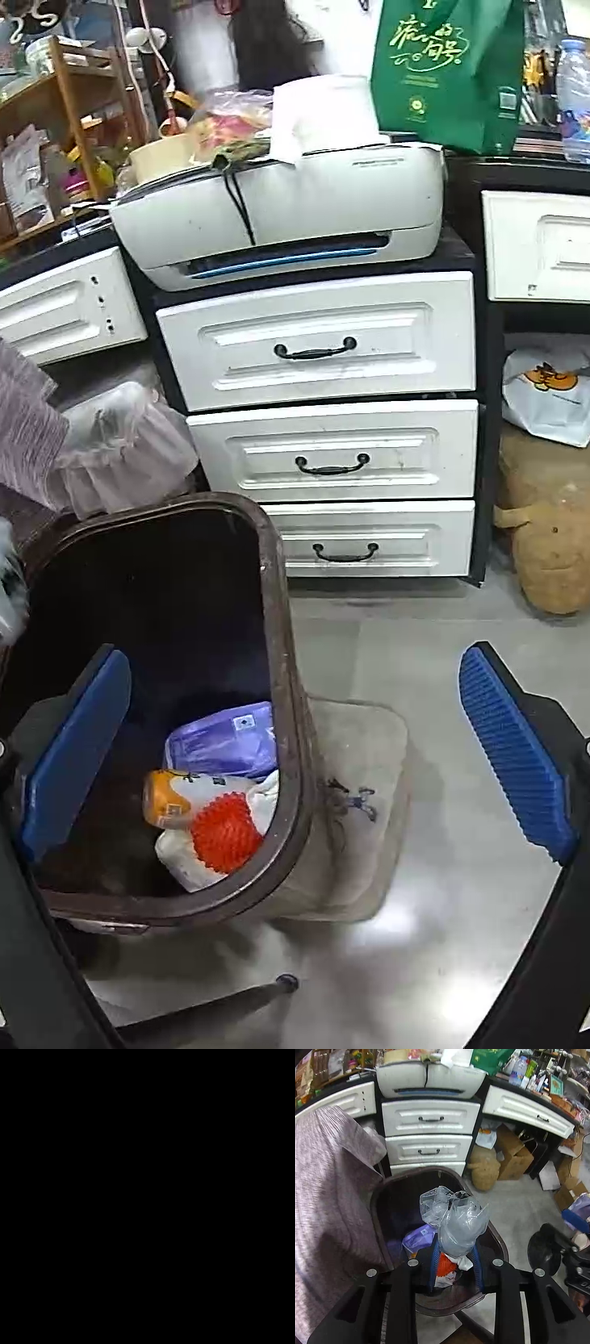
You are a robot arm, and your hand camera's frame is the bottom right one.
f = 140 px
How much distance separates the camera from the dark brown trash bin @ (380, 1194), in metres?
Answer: 0.283 m
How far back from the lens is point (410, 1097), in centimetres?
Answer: 44.9 cm
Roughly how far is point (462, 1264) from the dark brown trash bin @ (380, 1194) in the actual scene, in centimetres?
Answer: 30.0 cm
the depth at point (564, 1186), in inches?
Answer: 35.8 in
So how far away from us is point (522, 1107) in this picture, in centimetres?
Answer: 51.9 cm
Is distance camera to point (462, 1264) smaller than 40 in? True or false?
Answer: True
